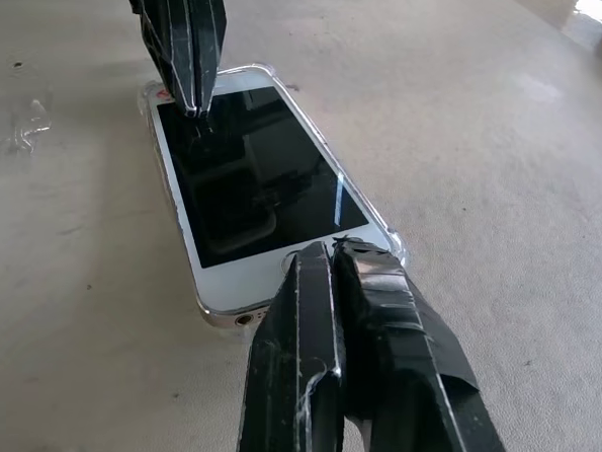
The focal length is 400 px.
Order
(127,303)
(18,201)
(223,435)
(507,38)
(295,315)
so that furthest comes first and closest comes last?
1. (507,38)
2. (18,201)
3. (127,303)
4. (223,435)
5. (295,315)

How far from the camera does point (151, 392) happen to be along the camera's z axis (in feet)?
0.325

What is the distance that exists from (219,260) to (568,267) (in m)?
0.112

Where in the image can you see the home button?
[288,262]

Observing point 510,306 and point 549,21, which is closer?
point 510,306

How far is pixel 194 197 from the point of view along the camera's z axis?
0.428 feet

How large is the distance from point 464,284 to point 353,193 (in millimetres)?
46

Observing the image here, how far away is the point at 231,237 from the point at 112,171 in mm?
60

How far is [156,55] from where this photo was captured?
0.487ft

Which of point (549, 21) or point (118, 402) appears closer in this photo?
point (118, 402)

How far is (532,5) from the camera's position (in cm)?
26.3

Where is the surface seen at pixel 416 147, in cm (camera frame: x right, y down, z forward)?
(4.7, -3.2, 16.5)

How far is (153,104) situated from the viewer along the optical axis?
160mm

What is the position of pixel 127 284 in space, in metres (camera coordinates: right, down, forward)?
(-0.051, 0.017, 0.118)

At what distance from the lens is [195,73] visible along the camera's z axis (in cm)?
14.4

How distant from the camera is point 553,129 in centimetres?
17.9

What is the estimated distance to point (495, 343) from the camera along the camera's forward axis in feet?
0.373

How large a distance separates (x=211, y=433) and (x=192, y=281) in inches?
1.54
